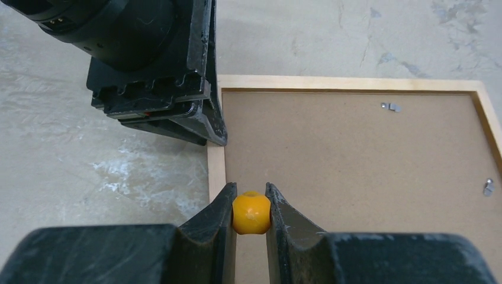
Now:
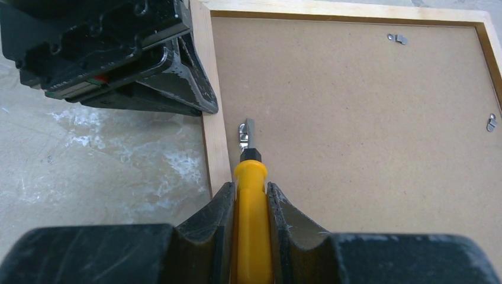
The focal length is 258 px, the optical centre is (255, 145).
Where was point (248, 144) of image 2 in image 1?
hidden
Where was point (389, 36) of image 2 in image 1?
[382, 105]
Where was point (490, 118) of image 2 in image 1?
[487, 182]
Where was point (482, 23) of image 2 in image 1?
[476, 92]
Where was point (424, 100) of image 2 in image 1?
[416, 164]
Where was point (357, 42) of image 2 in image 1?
[352, 111]
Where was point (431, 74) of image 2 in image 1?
[424, 140]
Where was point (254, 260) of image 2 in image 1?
moved
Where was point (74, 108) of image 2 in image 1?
[109, 160]
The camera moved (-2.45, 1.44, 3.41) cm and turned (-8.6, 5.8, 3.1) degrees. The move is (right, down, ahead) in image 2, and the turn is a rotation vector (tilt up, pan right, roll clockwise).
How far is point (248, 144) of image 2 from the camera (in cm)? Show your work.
In image 1: hidden, so can't triangulate
Depth by eye ≈ 19.4 cm
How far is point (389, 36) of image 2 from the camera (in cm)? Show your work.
In image 1: (382, 105)
Lens distortion: small
Corrected for the turn = (382, 105) rotated by (8.6, -5.8, -3.1) degrees = (352, 61)
Parallax in x = 352 − 389 = -37 px
Pixels from centre = 352 − 255 = 97 px
Depth = (focal length × move right − pixels from centre × move ahead) / parallax = (258 × (-2.45) − 97 × 3.41) / (-37) = (-632.1 − 330.77) / (-37) = -962.87 / (-37) = 26.0 cm
